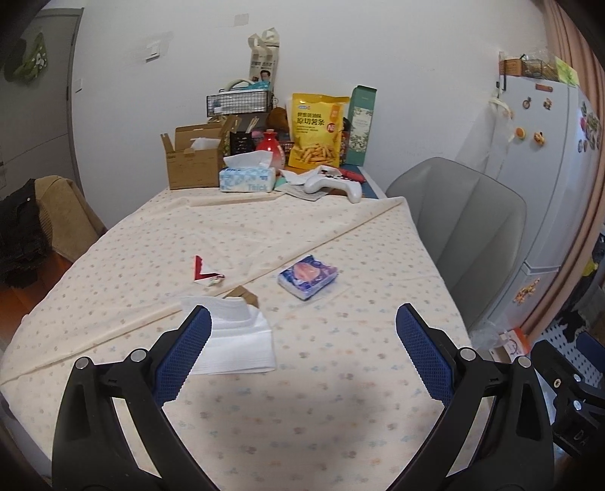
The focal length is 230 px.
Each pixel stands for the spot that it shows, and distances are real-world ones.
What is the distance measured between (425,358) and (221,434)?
7.51 inches

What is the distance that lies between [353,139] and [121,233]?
2.909ft

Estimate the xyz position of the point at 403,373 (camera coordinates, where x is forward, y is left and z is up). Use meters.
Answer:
(0.211, -0.112, -0.147)

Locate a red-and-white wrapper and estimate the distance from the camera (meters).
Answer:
(204,272), 0.317 meters

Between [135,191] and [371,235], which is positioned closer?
[371,235]

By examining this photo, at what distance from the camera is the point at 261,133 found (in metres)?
0.880

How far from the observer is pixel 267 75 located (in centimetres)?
76.0

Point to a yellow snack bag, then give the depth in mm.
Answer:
[315,130], 754 mm

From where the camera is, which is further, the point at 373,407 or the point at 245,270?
the point at 245,270

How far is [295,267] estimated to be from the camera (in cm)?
32.8

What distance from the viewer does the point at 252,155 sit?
565 mm

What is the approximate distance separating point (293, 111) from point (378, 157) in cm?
47.0

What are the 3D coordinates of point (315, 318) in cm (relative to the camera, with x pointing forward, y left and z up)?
(27.7, -1.6, -9.4)

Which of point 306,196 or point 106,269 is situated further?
point 306,196

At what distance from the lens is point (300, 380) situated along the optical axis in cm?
20.6

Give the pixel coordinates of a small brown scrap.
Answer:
(246, 297)

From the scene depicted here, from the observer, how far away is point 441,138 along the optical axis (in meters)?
0.916

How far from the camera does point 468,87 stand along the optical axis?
2.429ft

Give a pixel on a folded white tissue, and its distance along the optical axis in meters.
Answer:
(235, 340), 0.231 meters

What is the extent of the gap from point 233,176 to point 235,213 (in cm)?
13.1

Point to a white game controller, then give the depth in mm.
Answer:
(334, 183), 599 mm

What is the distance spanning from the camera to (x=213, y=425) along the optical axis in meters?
0.153

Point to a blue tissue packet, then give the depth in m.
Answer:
(306,276), 0.314 m
